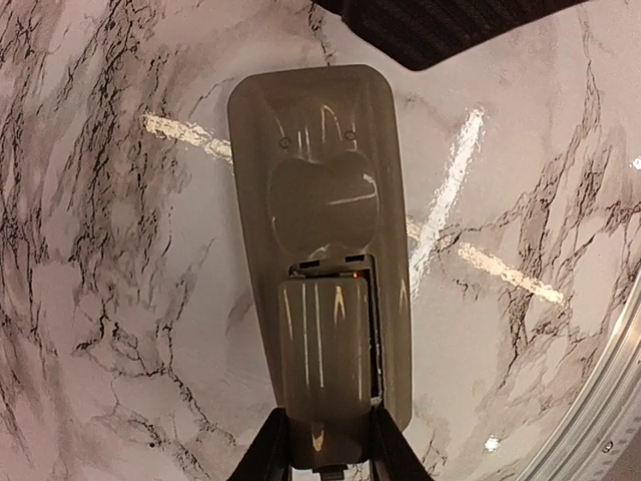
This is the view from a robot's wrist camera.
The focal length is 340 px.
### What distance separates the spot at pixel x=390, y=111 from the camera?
It's roughly 9.1 cm from the lens.

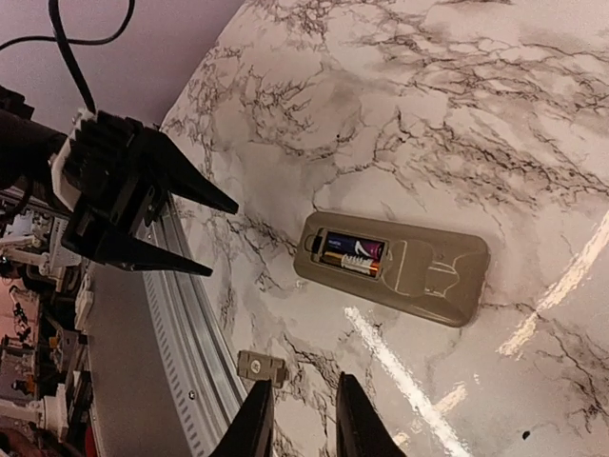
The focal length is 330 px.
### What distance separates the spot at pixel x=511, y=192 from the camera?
It's roughly 15.7 cm from the lens.

